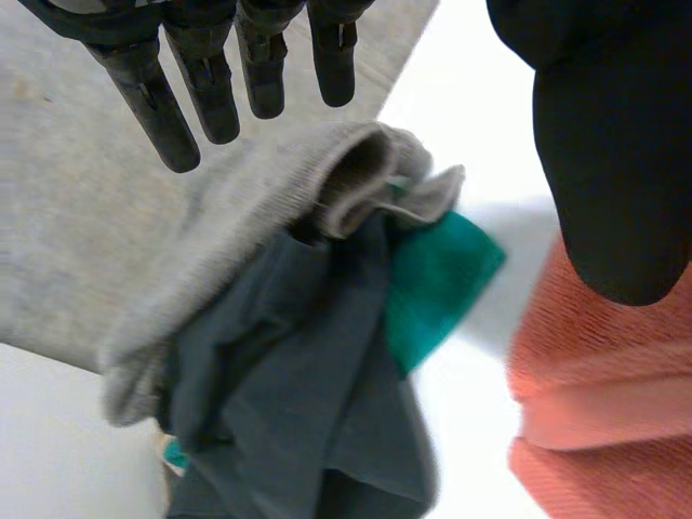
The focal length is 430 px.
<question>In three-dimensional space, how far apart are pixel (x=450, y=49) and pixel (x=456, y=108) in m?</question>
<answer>0.13 metres</answer>
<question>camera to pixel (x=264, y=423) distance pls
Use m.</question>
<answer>0.23 metres</answer>
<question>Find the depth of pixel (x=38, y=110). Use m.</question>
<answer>0.51 metres</answer>
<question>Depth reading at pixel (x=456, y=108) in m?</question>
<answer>0.37 metres</answer>
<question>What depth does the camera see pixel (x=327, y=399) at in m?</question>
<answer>0.21 metres</answer>
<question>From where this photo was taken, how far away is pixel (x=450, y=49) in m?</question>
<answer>0.45 metres</answer>
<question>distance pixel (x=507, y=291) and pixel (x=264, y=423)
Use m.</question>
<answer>0.15 metres</answer>
